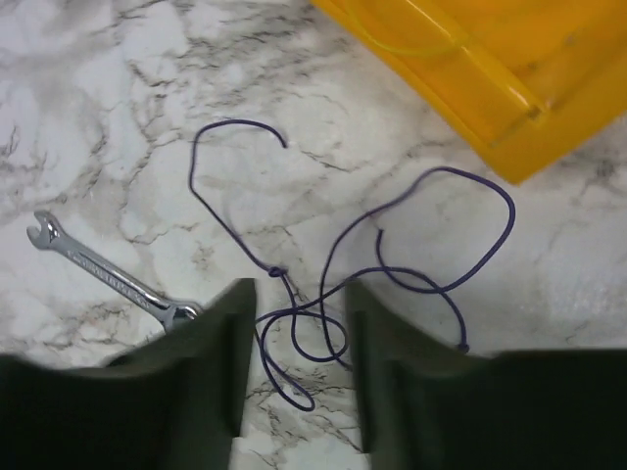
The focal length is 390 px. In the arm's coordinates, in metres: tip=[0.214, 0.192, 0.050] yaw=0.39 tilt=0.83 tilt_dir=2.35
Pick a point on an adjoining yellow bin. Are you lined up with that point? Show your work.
Adjoining yellow bin: pixel (452, 46)
Going straight down, the gripper lands at: (334, 269)
Error right in the image ≈ 0.054 m
Error up in the image ≈ 0.078 m
Image right, in the arm's axes = (cos(yaw), sin(yaw)) = (cos(0.39), sin(0.39)) = (0.925, 0.380)
Image up, in the arm's axes = (-sin(yaw), cos(yaw)) = (-0.380, 0.925)
Move = error right × image right + error up × image up = 0.054 × (0.925, 0.380) + 0.078 × (-0.380, 0.925) = (0.020, 0.093) m
Target = tip + move = (0.214, 0.192) + (0.020, 0.093) = (0.234, 0.285) m
Distance to move = √(0.020² + 0.093²) = 0.095 m
Lined up (within 0.02 m)? 0.095 ≥ 0.02, so no
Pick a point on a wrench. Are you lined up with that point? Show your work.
Wrench: pixel (49, 237)
Going straight down, the gripper lands at: (334, 269)
Error right in the image ≈ -0.198 m
Error up in the image ≈ 0.009 m
Image right, in the arm's axes = (cos(yaw), sin(yaw)) = (cos(0.39), sin(0.39)) = (0.925, 0.380)
Image up, in the arm's axes = (-sin(yaw), cos(yaw)) = (-0.380, 0.925)
Move = error right × image right + error up × image up = -0.198 × (0.925, 0.380) + 0.009 × (-0.380, 0.925) = (-0.187, -0.067) m
Target = tip + move = (0.214, 0.192) + (-0.187, -0.067) = (0.027, 0.125) m
Distance to move = √((-0.187)² + (-0.067)²) = 0.199 m
Lined up (within 0.02 m)? 0.199 ≥ 0.02, so no
